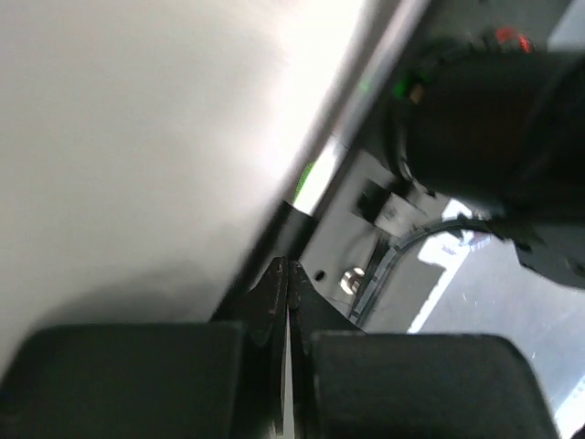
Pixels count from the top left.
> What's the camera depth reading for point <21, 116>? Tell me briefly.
Roughly 108 mm.
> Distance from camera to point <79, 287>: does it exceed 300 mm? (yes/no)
No
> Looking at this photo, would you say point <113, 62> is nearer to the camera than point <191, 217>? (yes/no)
Yes
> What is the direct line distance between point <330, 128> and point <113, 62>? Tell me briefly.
Approximately 85 mm.
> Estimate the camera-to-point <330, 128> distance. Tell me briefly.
Roughly 155 mm.
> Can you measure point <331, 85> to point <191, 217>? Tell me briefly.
Looks like 79 mm.
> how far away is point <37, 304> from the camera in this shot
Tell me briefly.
130 mm, roughly.
